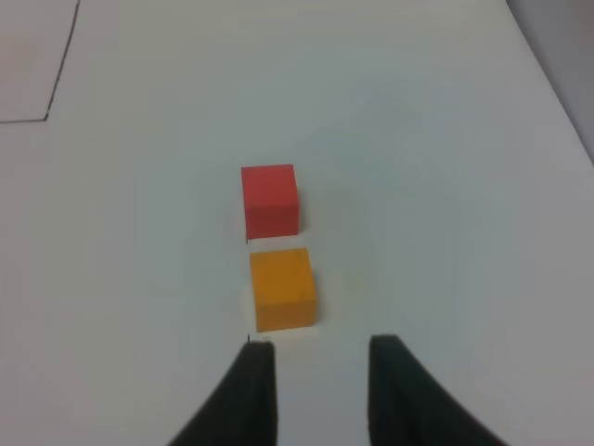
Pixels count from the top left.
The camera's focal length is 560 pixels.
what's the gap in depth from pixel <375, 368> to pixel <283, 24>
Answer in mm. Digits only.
512
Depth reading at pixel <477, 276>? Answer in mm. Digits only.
421
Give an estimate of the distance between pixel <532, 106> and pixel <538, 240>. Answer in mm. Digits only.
168
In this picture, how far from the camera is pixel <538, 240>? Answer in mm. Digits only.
447
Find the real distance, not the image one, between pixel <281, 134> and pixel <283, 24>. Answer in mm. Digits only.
174
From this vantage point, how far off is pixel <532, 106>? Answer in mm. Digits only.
551
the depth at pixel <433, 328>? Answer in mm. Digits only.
392
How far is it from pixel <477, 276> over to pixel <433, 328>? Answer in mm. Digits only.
59
